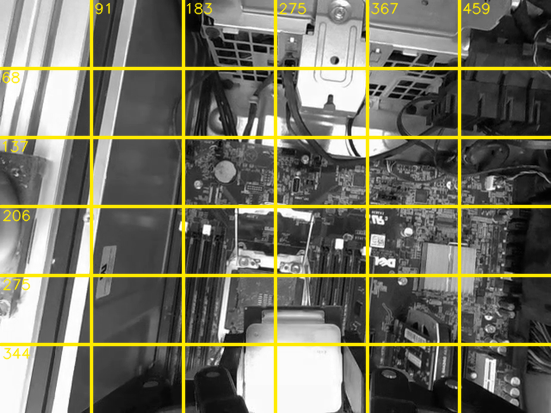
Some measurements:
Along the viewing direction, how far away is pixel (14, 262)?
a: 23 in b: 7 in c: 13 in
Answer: c
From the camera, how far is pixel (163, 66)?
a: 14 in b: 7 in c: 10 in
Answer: c
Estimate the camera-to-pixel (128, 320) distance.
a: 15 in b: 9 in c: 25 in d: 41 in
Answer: b
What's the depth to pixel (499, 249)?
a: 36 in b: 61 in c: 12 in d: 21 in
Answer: c
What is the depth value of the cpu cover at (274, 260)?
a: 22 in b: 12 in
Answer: b
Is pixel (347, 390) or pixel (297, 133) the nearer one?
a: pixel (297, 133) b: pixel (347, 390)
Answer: b
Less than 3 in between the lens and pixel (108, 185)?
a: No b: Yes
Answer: a
